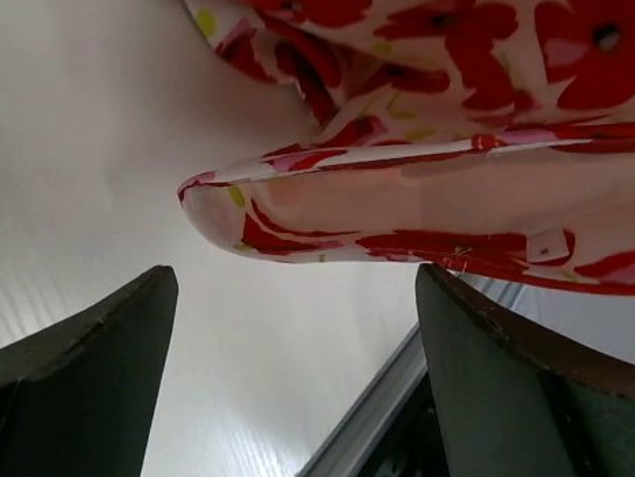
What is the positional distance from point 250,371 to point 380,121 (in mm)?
136

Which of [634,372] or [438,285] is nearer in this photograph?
[634,372]

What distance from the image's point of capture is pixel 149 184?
21.7 centimetres

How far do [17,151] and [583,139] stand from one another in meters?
0.178

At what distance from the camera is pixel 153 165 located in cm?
21.8

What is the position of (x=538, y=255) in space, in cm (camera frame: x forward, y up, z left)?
(17.1, -0.5, -7.0)

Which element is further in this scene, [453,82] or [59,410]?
[453,82]

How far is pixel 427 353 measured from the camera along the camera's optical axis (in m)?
0.143

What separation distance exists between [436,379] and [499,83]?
0.156 meters

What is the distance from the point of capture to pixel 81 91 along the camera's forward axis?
193mm

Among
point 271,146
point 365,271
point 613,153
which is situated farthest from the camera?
point 365,271

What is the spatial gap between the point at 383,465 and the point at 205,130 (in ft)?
0.779

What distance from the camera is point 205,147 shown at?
0.789ft

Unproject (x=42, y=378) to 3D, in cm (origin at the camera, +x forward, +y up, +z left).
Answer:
(7.6, -2.0, 3.9)

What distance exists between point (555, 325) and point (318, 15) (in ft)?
1.832

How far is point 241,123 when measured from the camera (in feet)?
0.849

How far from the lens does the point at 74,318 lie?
0.104 metres

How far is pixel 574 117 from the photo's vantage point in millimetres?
208

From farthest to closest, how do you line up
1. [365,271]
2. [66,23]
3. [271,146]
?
[365,271] → [271,146] → [66,23]

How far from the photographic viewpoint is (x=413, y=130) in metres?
0.236

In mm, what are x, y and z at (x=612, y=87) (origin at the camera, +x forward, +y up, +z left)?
(199, 56, -110)

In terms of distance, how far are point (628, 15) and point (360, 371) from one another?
0.797 feet

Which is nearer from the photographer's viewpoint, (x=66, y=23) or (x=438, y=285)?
(x=438, y=285)
